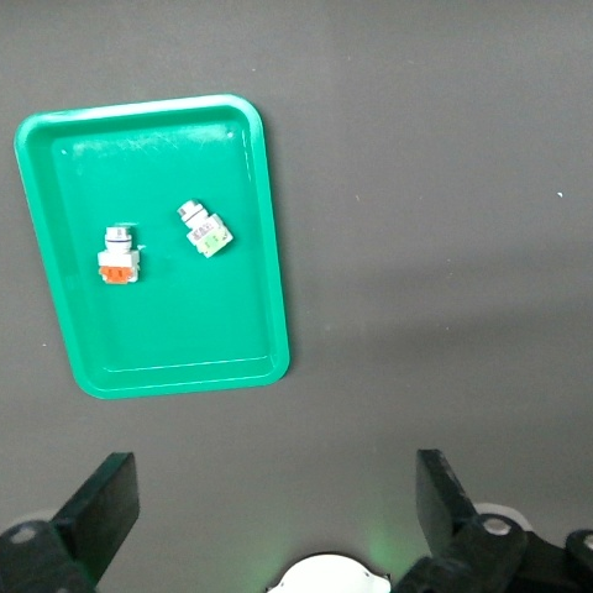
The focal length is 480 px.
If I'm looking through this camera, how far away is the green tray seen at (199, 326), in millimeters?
Depth: 590 mm.

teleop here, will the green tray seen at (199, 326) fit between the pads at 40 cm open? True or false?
true

